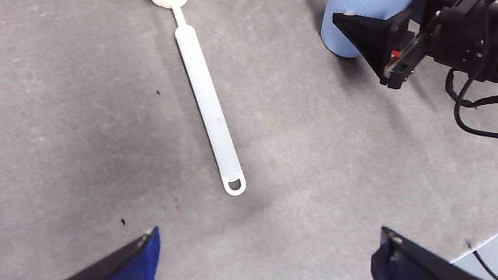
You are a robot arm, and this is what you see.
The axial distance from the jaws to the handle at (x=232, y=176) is 0.22 m.
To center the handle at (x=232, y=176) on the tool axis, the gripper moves 0.03 m left and 0.06 m down.
